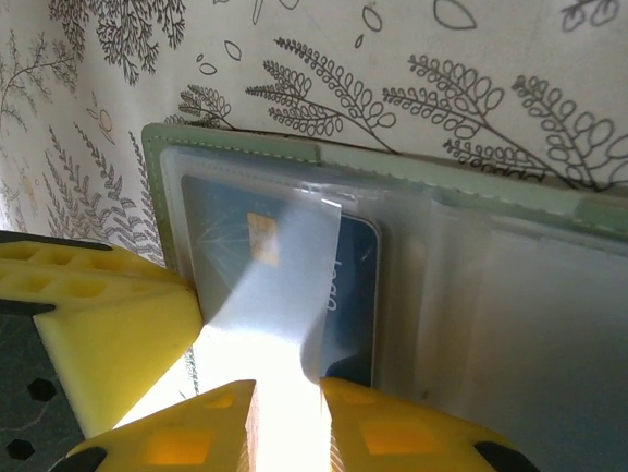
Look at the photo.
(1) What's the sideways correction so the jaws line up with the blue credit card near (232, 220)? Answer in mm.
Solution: About 13mm to the left.
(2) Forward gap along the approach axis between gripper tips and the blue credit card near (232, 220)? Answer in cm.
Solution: That'd be 2.2cm.
